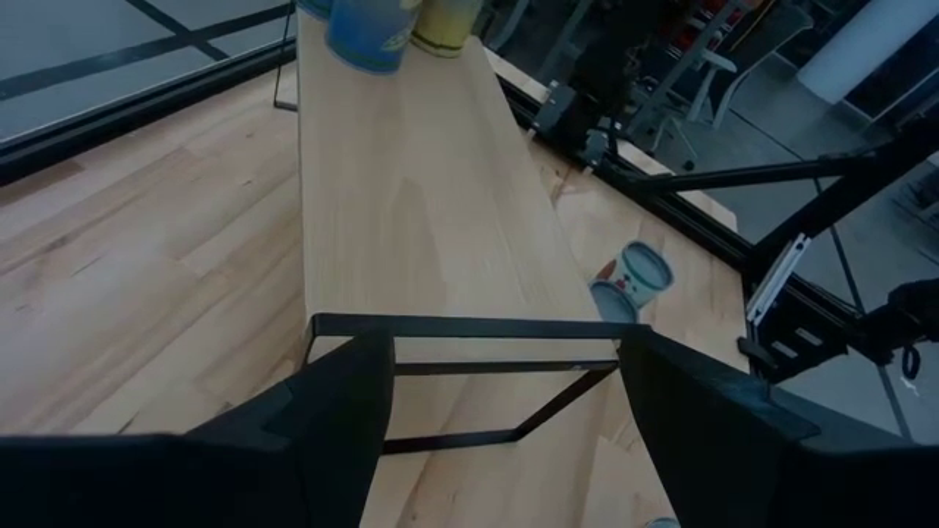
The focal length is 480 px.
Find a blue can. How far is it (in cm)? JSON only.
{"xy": [370, 22], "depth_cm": 35.4}
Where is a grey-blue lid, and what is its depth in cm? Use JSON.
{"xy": [647, 264], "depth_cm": 51.9}
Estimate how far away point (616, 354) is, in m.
0.289
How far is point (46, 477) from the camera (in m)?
0.034
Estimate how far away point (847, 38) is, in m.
3.803
